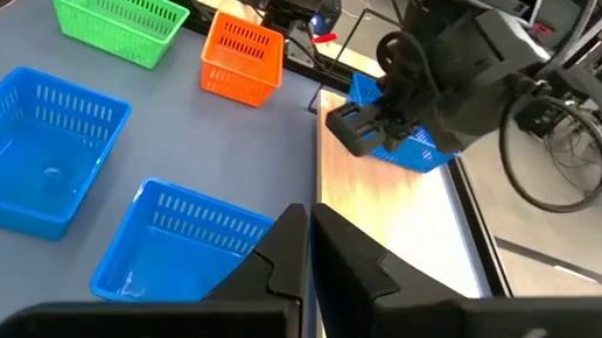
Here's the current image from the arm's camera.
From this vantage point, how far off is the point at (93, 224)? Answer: I'd say 33.8 cm.
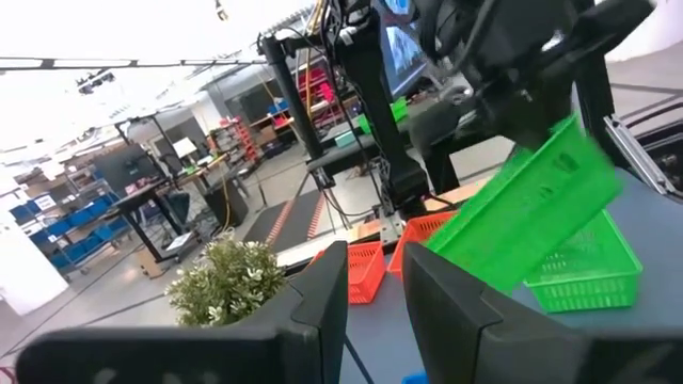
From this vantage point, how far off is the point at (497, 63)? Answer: I'd say 25.3 cm.
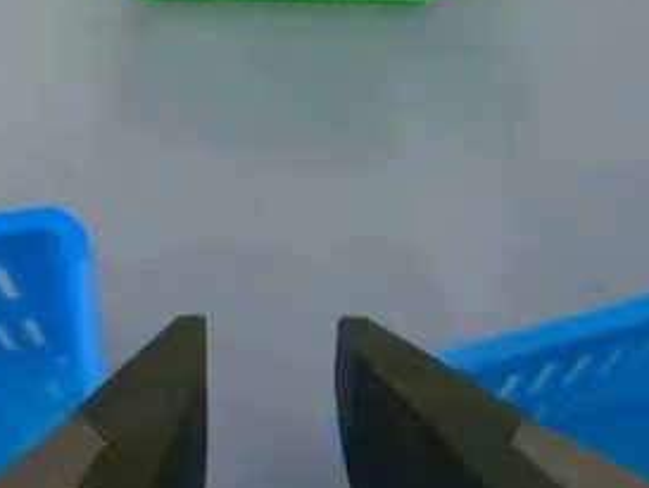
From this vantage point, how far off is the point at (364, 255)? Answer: I'd say 20.4 cm.
